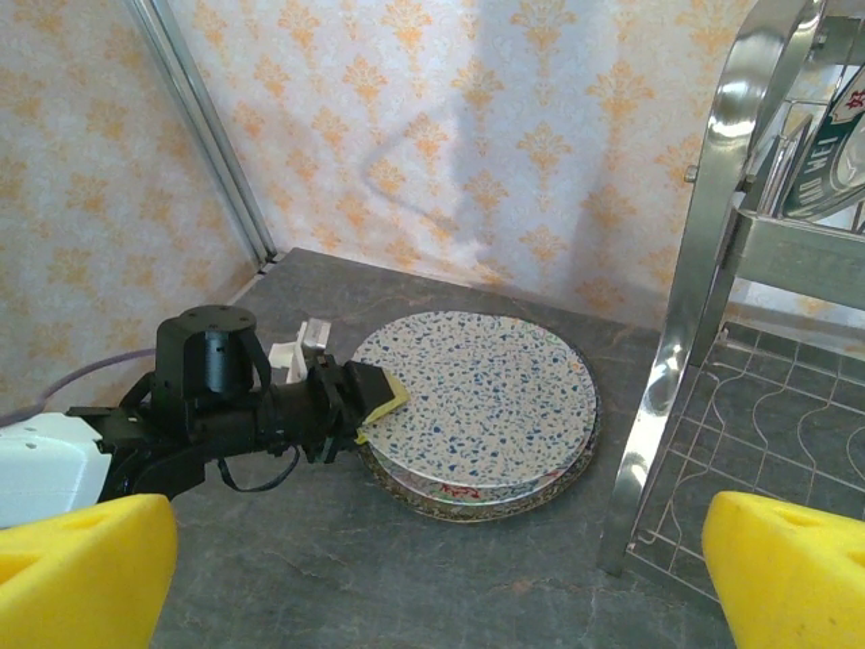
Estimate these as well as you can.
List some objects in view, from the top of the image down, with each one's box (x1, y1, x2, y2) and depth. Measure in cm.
metal dish rack: [599, 0, 865, 599], 50.6 cm
speckled round board: [354, 312, 599, 521], 55.2 cm

